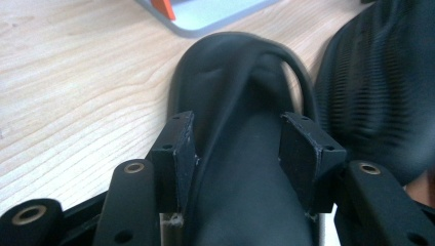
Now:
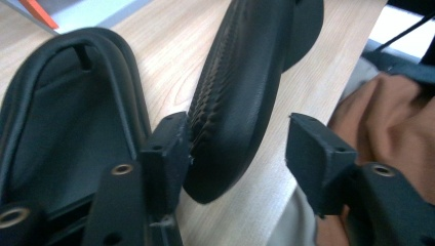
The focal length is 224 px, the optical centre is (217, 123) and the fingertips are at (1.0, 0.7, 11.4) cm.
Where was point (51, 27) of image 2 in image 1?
[170, 18]
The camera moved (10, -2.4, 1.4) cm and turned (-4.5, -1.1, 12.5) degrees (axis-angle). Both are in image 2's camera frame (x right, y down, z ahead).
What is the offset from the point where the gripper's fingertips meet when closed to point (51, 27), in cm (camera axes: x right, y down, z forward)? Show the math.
Same point in image 1: (170, 18)
Lens distortion: small
Corrected for the turn = (170, 18) rotated by (4.5, 1.1, -12.5) degrees = (148, 9)
Shift in x = 148 - 51 = 97 px
Pixels from centre = 148 - 217 = -69 px
Depth = (focal length * move right - pixels from centre * move ahead) / shift = (224 * 10 - (-69) * 1.4) / 97 = (2240 - (-96.6)) / 97 = 2336.6 / 97 = 24.1 cm
Right of the camera ~ -18.1 cm
Down from the camera ~ -10.5 cm
Offset = (right, down, depth) - fingertips = (-18.1, -10.5, 24.1) - (1.0, 0.7, 11.4) = (-19.1, -11.2, 12.7) cm
Between the fingers? no
